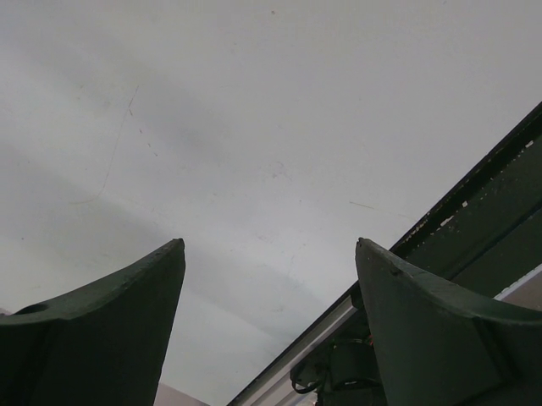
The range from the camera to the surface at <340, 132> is 314 mm.
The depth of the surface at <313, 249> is 377 mm.
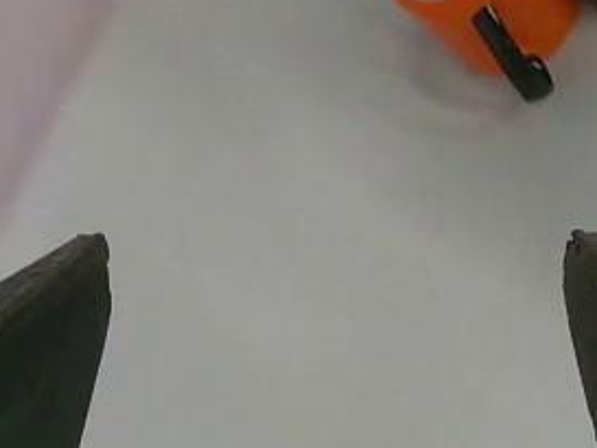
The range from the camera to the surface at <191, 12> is 672 mm.
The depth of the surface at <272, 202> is 576 mm.
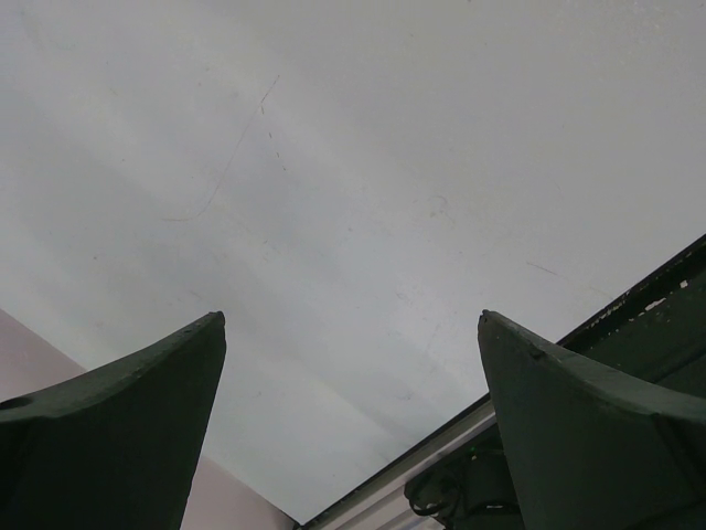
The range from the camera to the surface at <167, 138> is 355 mm.
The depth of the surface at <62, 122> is 367 mm.
